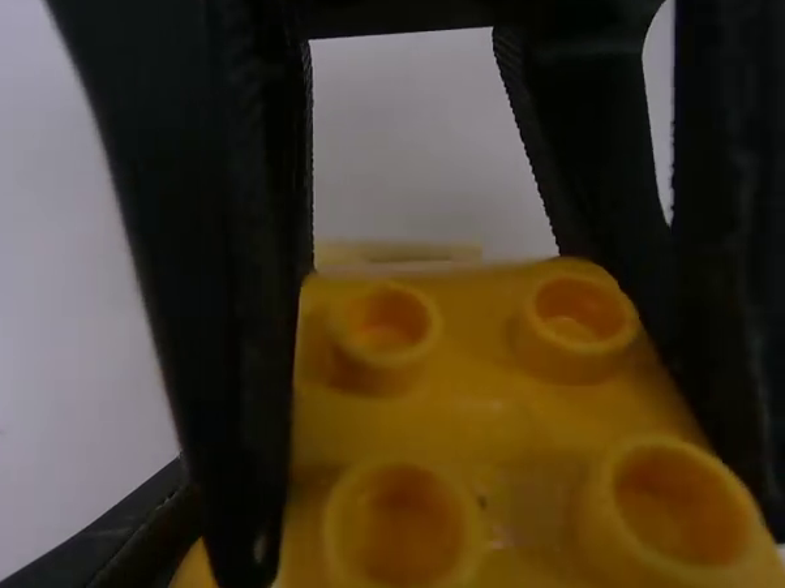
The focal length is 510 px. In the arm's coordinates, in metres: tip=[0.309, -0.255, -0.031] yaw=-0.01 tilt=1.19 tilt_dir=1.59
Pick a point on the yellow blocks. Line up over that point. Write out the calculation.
Yellow blocks: at (498, 419)
Going straight down, the gripper lands at: (381, 464)
Gap right in the image ~ 0.013 m
Gap up in the image ~ -0.016 m, after correcting for the viewing angle (in raw pixels, the point is above the landing spot)
Image right, in the arm's axes = (cos(yaw), sin(yaw)) = (cos(-0.01), sin(-0.01)) = (1.000, -0.010)
Image up, in the arm's axes = (-sin(yaw), cos(yaw)) = (0.010, 1.000)
Move = gap right * image right + gap up * image up = 0.013 * (1.000, -0.010) + (-0.016) * (0.010, 1.000) = (0.013, -0.016) m
Target = tip + move = (0.309, -0.255) + (0.013, -0.016) = (0.322, -0.271) m
Distance to move = sqrt(0.013**2 + (-0.016)**2) = 0.021 m
Already lined up (within 0.02 m)? 0.021 >= 0.02, so no
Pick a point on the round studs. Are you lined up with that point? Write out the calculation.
Round studs: at (578, 312)
Going straight down, the gripper lands at: (381, 464)
Gap right in the image ~ 0.023 m
Gap up in the image ~ -0.005 m, after correcting for the viewing angle (in raw pixels, the point is above the landing spot)
Image right, in the arm's axes = (cos(yaw), sin(yaw)) = (cos(-0.01), sin(-0.01)) = (1.000, -0.010)
Image up, in the arm's axes = (-sin(yaw), cos(yaw)) = (0.010, 1.000)
Move = gap right * image right + gap up * image up = 0.023 * (1.000, -0.010) + (-0.005) * (0.010, 1.000) = (0.023, -0.005) m
Target = tip + move = (0.309, -0.255) + (0.023, -0.005) = (0.332, -0.260) m
Distance to move = sqrt(0.023**2 + (-0.005)**2) = 0.024 m
Lined up (within 0.02 m)? 0.024 >= 0.02, so no
